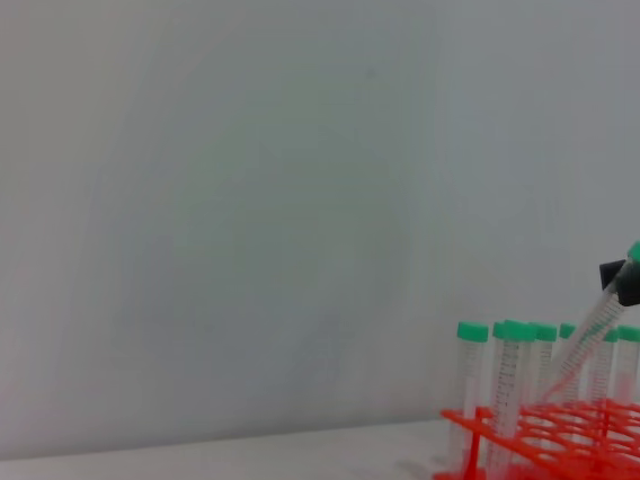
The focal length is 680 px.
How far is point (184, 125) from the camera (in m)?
0.501
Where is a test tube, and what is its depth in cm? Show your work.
Pixel: (631, 335)
Endpoints: (626, 405), (631, 326)
Size in pixels = √((631 - 626)² + (405 - 326)²) = 79 px
Actual size ≈ 6.4 cm
Distance from the camera = focal length · actual size / size in pixels = 680 · 6.4 / 79 = 55.1 cm
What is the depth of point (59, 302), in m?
0.474
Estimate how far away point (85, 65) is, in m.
0.465
